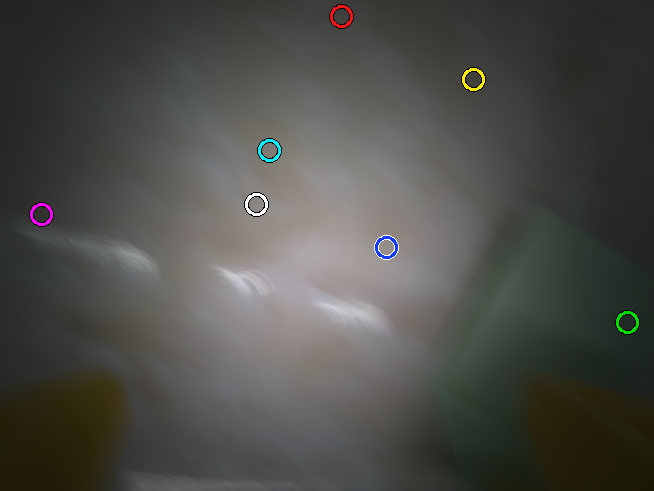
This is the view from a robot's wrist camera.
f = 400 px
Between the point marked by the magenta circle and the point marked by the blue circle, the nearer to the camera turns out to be the point marked by the magenta circle.
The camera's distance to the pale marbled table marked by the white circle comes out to 17 cm.
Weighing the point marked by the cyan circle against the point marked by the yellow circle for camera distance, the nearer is the point marked by the cyan circle.
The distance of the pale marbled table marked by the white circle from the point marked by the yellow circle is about 13 cm.
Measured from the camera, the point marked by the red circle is 17 cm away.
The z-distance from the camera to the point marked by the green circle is 17 cm.
